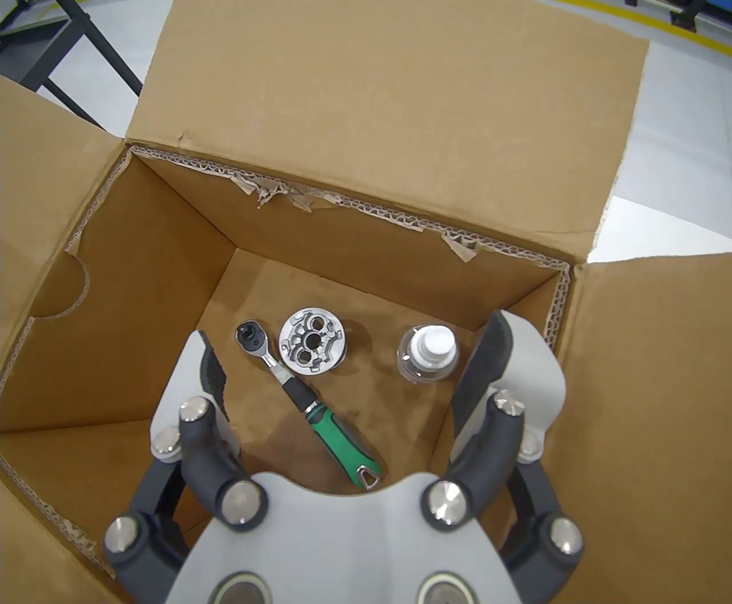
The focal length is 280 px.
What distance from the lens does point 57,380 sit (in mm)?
194

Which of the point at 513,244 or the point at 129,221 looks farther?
the point at 129,221

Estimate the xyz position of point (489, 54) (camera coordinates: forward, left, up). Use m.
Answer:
(0.127, -0.069, 0.130)

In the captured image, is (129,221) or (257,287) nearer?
(129,221)

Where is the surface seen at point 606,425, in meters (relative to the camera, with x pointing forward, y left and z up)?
(0.089, -0.086, -0.040)

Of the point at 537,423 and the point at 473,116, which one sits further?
the point at 473,116

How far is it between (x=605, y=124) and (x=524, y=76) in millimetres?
45

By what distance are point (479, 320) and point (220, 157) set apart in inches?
8.99

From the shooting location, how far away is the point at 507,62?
0.126 metres

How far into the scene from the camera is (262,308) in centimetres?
30.7

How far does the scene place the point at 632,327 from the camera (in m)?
0.092

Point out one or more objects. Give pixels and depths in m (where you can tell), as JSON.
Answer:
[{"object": "clear bottle", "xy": [427, 352]}, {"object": "ratchet wrench", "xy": [297, 394], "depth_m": 0.264}]

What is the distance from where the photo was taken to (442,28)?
0.132 m

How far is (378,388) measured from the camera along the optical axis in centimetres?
27.1

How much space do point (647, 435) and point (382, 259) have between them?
0.157 m

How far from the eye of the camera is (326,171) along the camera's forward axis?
0.150 m

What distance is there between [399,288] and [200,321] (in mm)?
229

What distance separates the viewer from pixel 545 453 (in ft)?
0.344
